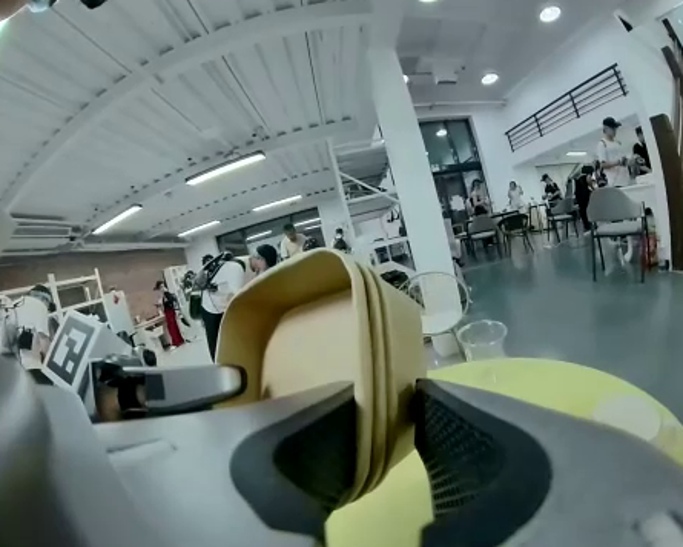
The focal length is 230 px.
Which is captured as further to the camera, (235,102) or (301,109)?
(301,109)

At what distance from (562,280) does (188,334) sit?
7.270m

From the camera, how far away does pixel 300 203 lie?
4.624m

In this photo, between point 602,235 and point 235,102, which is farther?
point 235,102

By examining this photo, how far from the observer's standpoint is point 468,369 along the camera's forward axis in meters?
0.465

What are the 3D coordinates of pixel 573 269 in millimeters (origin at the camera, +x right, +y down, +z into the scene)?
(2460, -25, 1720)

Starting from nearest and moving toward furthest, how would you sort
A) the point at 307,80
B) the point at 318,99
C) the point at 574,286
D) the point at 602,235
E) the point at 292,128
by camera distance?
the point at 602,235, the point at 574,286, the point at 307,80, the point at 318,99, the point at 292,128

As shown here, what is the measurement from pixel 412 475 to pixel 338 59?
110.51 inches

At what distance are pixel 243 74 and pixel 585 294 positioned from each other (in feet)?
11.906

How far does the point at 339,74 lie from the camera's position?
2.017m

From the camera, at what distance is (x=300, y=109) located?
255.2 centimetres

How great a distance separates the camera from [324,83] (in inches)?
84.07

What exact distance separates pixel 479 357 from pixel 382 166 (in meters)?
2.398

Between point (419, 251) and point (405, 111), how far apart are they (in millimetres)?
1113

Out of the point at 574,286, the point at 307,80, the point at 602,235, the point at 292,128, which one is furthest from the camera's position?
the point at 292,128

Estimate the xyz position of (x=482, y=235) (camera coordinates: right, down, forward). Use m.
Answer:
(2.252, -0.615, 3.249)

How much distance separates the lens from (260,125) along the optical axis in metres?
2.691

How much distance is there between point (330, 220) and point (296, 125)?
1981 millimetres

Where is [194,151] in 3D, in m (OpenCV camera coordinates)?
(-2.066, -1.597, 2.814)

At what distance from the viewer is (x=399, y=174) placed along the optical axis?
164.6 cm

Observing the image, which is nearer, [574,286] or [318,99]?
[574,286]

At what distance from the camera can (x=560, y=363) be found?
33.3cm

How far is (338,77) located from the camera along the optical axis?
2.063 metres
